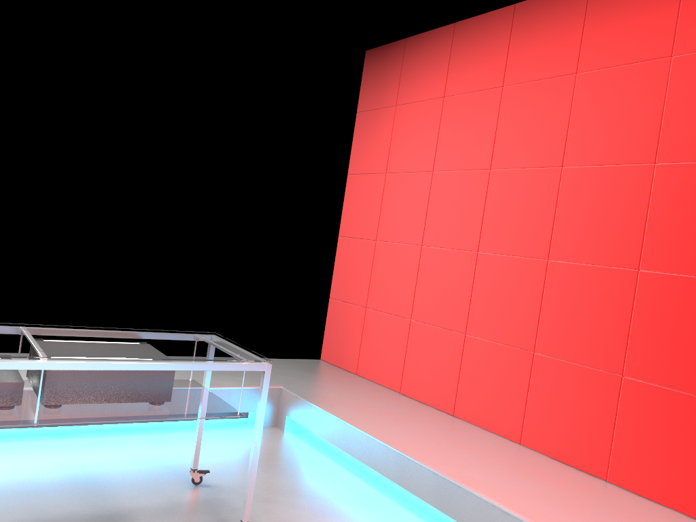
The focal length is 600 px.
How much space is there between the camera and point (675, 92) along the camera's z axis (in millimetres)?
2759

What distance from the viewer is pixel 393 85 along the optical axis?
447 cm

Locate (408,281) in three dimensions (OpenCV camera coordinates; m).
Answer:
(0.41, 0.14, 4.09)

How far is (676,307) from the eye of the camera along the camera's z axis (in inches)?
104

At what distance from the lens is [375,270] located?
4397 mm

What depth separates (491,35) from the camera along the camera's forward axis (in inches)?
147

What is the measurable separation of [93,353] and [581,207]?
238 cm

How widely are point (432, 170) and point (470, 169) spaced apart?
34 cm

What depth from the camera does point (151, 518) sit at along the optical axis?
2337 mm

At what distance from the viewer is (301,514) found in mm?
2572

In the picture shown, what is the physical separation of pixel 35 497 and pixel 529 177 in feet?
9.28

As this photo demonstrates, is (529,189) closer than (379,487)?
No

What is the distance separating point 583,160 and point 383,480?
6.38 ft

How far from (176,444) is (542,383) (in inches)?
76.9

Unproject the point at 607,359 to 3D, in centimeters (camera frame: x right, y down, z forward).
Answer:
(124, 47, 288)

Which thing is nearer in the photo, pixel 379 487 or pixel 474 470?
pixel 474 470

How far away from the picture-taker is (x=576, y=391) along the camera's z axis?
9.82 feet

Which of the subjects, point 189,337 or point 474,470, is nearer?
point 189,337

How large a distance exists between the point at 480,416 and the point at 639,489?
37.6 inches

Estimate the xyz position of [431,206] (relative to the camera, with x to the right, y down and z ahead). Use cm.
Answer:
(56, -36, 399)

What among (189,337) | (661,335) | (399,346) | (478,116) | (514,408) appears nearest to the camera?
(189,337)

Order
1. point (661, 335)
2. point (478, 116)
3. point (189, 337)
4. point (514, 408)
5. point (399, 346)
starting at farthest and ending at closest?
point (399, 346) → point (478, 116) → point (514, 408) → point (661, 335) → point (189, 337)

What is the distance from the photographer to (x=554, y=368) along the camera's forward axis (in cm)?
311
